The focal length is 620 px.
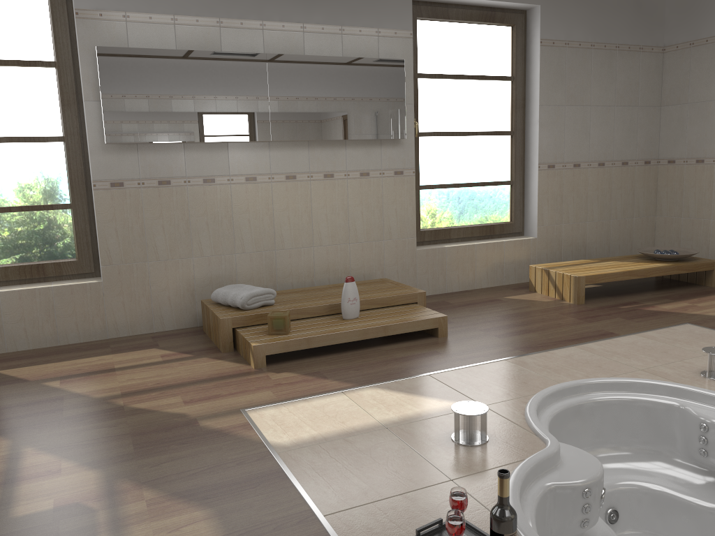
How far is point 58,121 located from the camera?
4079mm

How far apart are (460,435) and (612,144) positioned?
433 cm

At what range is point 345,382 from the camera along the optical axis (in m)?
3.21

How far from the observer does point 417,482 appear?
7.18 ft

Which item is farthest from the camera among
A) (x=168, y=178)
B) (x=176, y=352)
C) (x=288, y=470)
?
(x=168, y=178)

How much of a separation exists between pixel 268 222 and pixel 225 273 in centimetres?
49

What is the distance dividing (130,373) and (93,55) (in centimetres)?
205

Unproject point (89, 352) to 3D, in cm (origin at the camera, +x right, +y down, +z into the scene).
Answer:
(-169, 54, 391)

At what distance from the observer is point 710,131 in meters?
5.63

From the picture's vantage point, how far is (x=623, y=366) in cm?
331

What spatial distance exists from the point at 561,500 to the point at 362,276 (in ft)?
9.52

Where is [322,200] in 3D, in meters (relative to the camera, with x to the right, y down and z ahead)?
(-0.26, -0.51, 4.73)

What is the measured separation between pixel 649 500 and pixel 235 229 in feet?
10.1

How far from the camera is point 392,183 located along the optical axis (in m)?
4.96

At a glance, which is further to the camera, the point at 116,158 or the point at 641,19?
the point at 641,19

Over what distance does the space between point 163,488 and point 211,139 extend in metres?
2.65

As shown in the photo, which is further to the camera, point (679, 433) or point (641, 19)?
point (641, 19)

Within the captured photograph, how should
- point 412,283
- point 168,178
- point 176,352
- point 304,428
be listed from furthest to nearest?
point 412,283 → point 168,178 → point 176,352 → point 304,428

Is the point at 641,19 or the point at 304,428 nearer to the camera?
the point at 304,428

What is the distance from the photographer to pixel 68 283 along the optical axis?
13.5ft

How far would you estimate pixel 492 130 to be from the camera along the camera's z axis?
551 centimetres

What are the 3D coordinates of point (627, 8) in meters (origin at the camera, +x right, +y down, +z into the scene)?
(2.49, -2.40, 5.72)

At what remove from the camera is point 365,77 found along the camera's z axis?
465 centimetres
